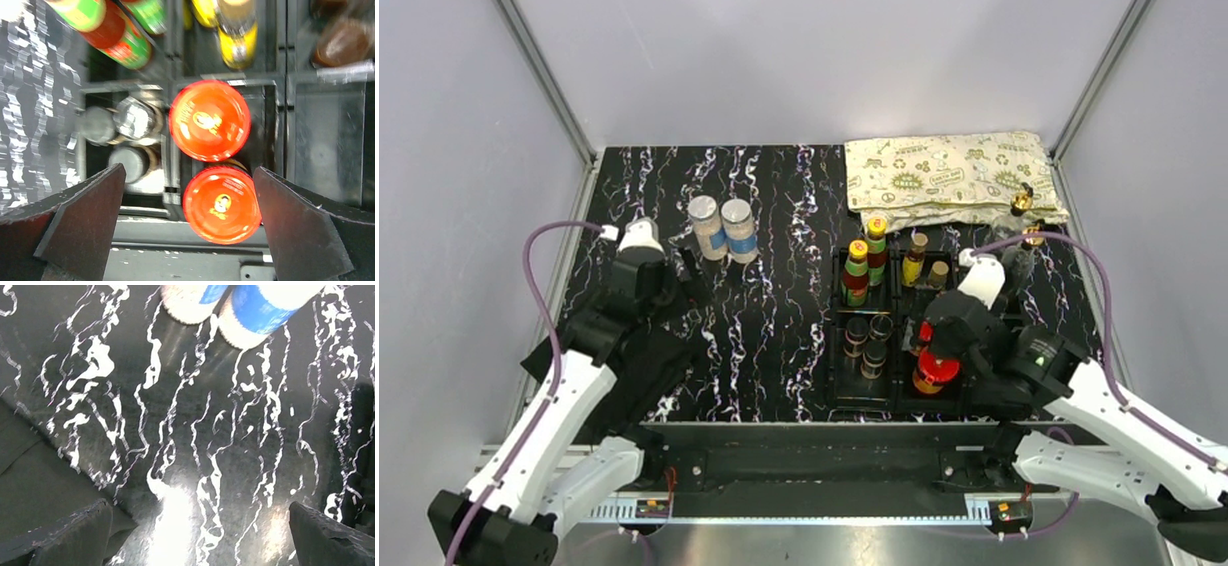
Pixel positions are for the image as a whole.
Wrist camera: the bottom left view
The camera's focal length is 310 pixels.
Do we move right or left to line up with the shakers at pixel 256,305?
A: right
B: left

A

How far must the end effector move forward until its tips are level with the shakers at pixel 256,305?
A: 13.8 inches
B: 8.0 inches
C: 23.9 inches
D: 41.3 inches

B

